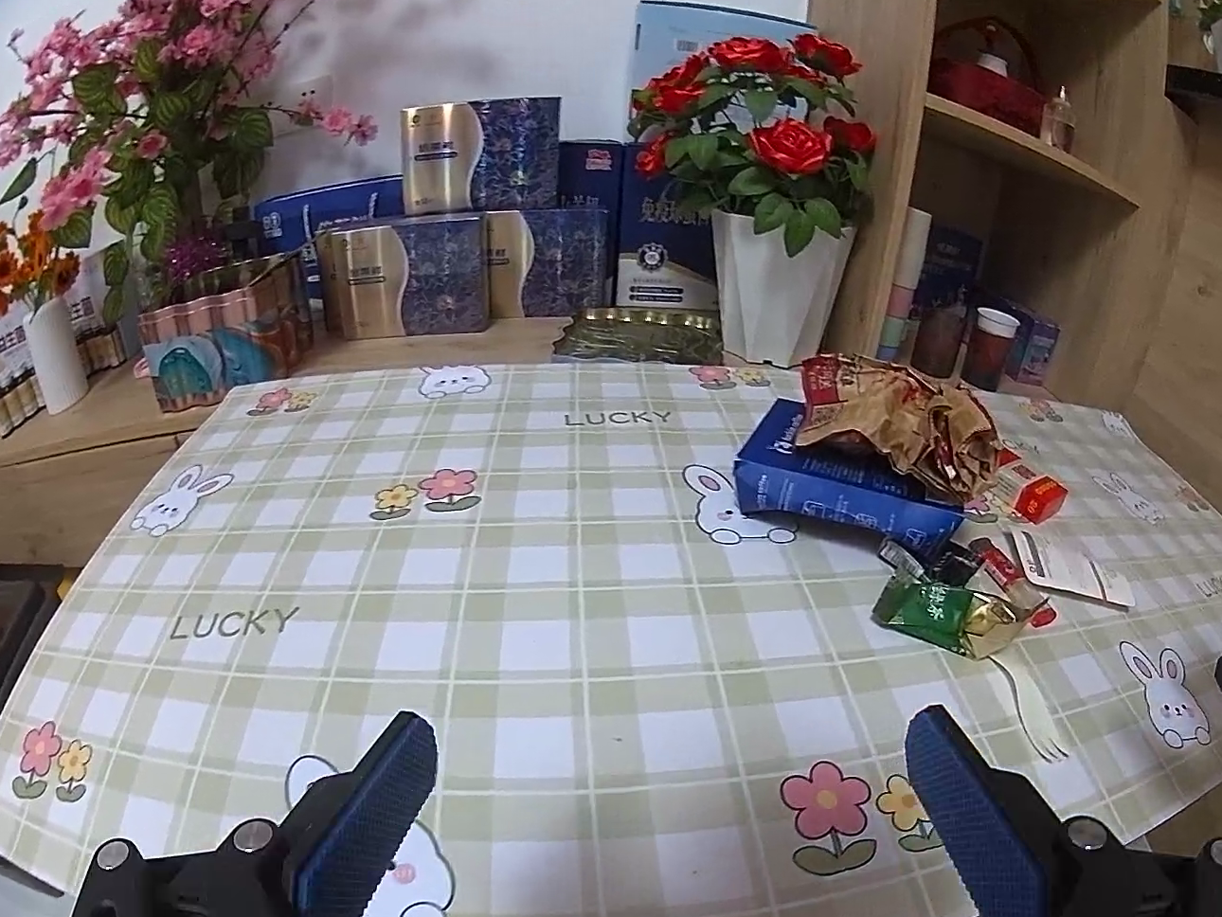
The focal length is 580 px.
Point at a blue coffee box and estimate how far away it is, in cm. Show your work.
Location: (815, 482)
Edges: (747, 441), (920, 554)
Size in the image = sqrt((920 - 747)^2 + (554 - 441)^2) = 207 px
True size: about 13.5 cm
Depth = focal length * true size / size in the image = 580 * 13.5 / 207 = 37.8 cm
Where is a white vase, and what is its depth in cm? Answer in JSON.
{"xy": [773, 297], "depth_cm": 62.8}
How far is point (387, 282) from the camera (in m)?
0.669
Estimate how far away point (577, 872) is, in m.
0.200
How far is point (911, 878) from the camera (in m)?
0.202
